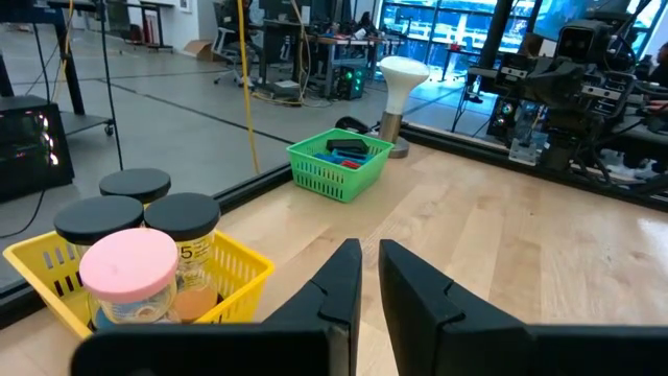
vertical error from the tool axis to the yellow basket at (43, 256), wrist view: down by 69 mm
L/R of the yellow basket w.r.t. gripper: left
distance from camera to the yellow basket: 237 mm
